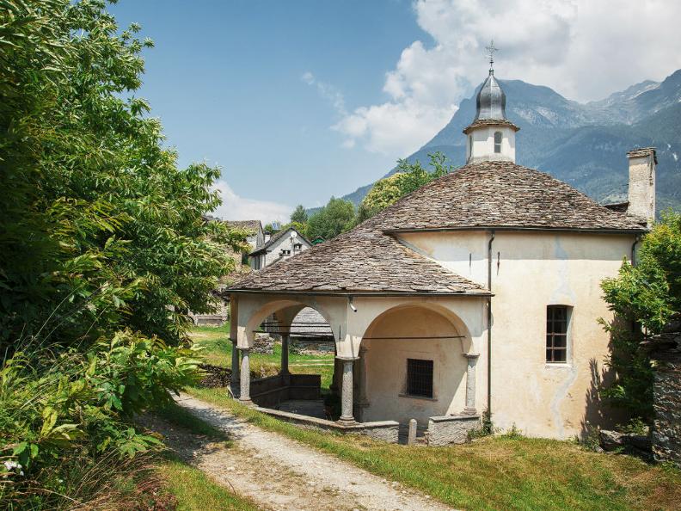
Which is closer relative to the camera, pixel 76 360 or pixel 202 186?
pixel 76 360

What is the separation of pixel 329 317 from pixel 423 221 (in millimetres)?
5031

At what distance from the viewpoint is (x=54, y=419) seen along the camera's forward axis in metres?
4.29

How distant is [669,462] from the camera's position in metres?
11.8

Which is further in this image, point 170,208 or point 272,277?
point 272,277

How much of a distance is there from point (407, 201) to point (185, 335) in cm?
1118

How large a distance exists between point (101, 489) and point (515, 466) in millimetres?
9900

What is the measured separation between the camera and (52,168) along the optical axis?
7137 mm

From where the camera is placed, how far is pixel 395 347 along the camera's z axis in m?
17.5

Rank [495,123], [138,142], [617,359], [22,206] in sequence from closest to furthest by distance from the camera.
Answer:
[22,206] → [138,142] → [617,359] → [495,123]

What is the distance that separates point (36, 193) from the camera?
6.54 m

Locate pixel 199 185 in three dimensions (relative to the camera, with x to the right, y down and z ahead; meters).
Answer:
(-3.25, -1.61, 12.02)

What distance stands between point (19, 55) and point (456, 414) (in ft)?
47.5

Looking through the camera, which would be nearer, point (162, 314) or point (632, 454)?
point (162, 314)

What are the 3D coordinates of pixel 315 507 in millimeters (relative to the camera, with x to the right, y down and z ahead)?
(-410, 4068, 8469)

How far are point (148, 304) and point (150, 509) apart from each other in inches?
157

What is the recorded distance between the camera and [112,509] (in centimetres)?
525

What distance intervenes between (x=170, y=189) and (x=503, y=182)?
12190mm

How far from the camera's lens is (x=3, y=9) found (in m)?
5.27

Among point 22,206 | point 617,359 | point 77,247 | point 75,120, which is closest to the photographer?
point 22,206

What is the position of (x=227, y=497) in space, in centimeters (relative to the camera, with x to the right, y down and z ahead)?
(-170, 364, 788)

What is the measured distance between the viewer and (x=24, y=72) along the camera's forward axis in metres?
5.91

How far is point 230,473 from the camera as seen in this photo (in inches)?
383
